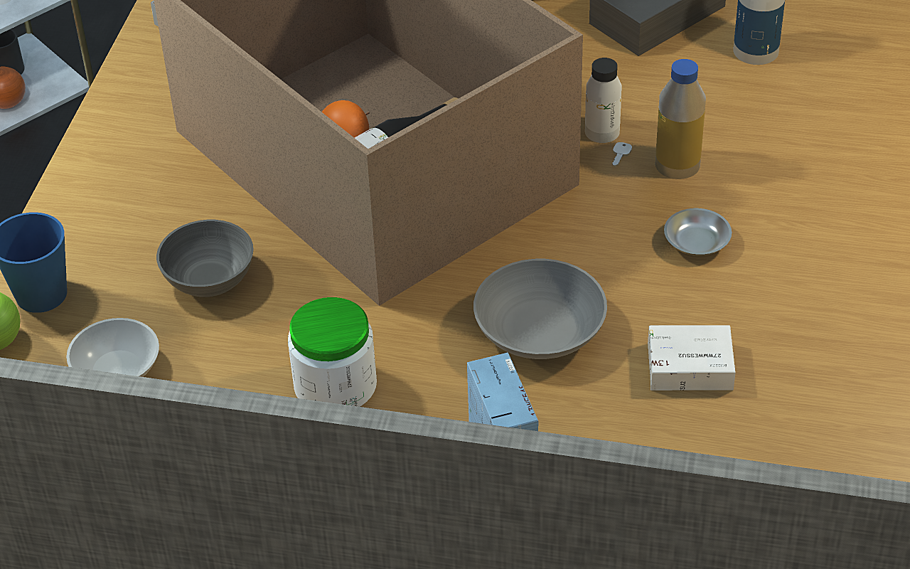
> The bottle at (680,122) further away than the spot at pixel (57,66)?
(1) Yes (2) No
(2)
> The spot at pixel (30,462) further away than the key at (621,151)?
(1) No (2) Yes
(1)
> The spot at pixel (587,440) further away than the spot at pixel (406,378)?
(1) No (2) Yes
(1)
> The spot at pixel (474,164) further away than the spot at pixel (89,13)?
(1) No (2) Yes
(1)
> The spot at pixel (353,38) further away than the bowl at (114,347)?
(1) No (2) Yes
(2)
